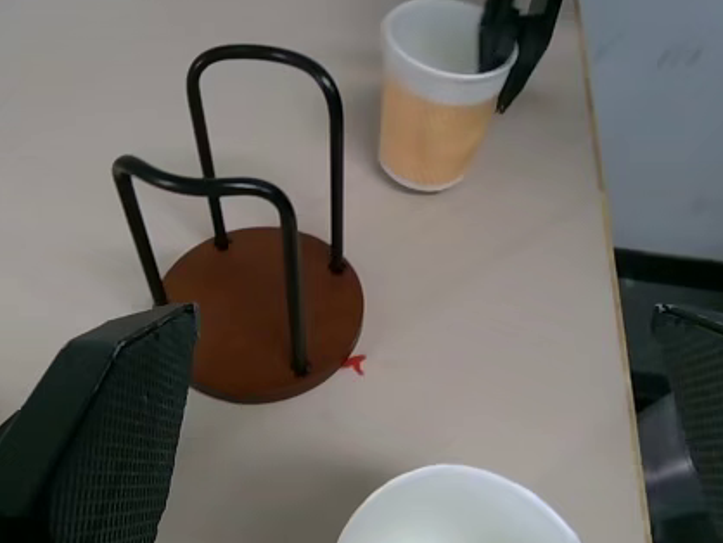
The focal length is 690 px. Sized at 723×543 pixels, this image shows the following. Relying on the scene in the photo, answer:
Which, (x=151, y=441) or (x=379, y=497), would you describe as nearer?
(x=151, y=441)

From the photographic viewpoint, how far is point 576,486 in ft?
0.96

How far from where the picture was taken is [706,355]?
0.09m

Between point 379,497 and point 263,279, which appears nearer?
point 379,497

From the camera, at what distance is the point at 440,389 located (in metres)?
0.32

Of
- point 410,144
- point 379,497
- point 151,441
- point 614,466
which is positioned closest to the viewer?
point 151,441

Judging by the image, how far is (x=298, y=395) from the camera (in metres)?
0.32

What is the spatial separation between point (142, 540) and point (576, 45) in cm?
49.1

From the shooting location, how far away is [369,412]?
0.31m

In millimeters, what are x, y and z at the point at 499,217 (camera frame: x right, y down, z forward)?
(78, -31, 391)

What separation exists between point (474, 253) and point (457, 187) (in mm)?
51

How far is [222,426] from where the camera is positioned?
0.31 meters

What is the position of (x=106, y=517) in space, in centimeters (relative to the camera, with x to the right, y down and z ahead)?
(-2.6, 2.5, 6.9)

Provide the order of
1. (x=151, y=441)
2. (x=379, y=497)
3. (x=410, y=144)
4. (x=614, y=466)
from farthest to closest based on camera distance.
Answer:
(x=410, y=144) → (x=614, y=466) → (x=379, y=497) → (x=151, y=441)

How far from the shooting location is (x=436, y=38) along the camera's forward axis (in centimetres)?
38.6

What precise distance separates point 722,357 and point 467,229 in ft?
0.99

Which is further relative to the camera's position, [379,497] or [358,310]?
[358,310]

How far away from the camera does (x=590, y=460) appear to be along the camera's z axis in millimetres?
300

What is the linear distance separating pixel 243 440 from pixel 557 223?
8.34 inches

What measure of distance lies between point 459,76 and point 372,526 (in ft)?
0.73

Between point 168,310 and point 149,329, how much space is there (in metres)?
0.01

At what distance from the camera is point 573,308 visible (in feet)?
1.16

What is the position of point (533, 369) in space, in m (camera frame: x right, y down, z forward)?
(0.083, 0.047, 0.329)
